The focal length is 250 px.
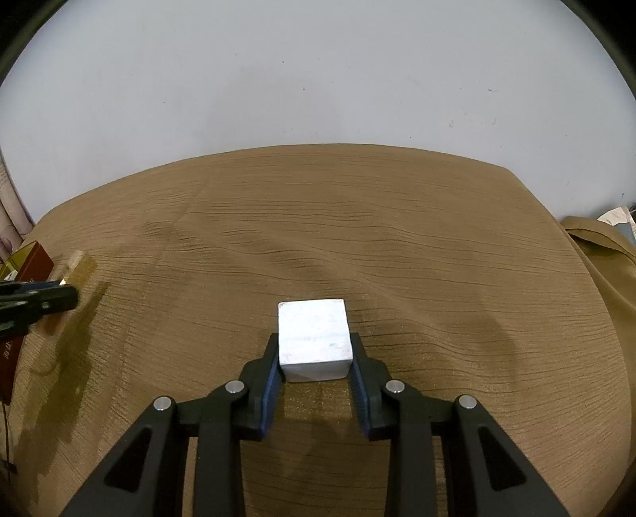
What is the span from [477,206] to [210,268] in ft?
0.876

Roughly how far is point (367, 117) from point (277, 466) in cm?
37.8

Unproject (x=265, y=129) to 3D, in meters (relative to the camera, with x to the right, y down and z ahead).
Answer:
(-0.077, -0.208, 0.312)

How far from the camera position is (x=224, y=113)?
289mm

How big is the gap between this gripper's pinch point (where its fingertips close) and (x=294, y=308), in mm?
34

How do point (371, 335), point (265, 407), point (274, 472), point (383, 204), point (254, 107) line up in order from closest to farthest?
point (265, 407) → point (274, 472) → point (371, 335) → point (383, 204) → point (254, 107)

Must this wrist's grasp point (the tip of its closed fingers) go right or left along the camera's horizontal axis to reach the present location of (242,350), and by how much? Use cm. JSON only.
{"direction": "left", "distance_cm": 4.5}

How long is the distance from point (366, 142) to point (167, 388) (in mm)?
367

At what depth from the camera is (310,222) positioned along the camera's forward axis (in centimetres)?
20.7

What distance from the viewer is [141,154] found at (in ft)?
1.076

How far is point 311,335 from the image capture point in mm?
97

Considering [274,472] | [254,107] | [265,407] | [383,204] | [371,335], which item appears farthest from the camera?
[254,107]

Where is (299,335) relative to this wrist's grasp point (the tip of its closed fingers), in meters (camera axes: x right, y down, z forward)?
(-0.009, -0.011, -0.032)

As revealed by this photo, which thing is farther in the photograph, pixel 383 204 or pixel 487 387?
pixel 383 204

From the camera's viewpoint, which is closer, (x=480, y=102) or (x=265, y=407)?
(x=265, y=407)

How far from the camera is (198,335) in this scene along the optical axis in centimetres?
13.8

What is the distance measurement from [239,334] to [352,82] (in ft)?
1.061

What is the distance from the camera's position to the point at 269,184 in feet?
0.834

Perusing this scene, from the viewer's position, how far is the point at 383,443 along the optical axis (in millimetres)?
93

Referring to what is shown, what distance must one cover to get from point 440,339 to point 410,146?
0.986 feet

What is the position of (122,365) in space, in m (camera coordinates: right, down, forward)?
(-0.138, 0.067, 0.122)

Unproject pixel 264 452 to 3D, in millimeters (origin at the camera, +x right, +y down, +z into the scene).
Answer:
(-26, 89, 93)

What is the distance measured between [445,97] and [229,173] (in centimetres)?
31.7

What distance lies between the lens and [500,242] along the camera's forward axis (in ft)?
0.595

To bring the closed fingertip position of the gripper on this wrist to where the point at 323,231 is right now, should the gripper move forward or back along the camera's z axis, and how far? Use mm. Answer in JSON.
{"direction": "forward", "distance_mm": 69}

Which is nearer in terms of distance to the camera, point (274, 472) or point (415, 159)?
point (274, 472)

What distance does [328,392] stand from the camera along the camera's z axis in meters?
0.111
